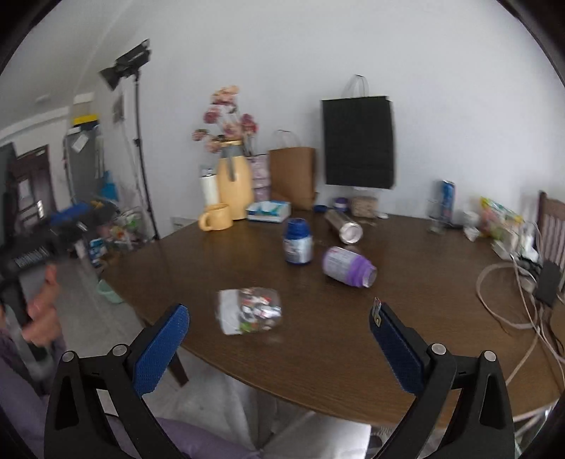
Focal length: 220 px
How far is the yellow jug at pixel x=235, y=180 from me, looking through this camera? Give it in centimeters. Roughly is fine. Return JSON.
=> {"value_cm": 77}
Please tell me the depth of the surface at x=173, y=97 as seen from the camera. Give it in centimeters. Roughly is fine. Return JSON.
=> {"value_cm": 109}
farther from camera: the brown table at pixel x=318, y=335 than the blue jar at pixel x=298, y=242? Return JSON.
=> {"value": false}
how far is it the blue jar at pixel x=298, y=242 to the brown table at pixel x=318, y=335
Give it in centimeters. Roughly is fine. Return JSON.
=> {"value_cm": 22}
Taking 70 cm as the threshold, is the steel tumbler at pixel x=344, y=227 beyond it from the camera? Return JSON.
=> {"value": false}
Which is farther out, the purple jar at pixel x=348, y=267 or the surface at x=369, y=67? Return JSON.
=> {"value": "surface at x=369, y=67"}
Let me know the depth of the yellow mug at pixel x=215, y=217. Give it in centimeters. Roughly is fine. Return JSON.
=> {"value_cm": 73}
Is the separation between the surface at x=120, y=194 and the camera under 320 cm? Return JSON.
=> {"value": true}
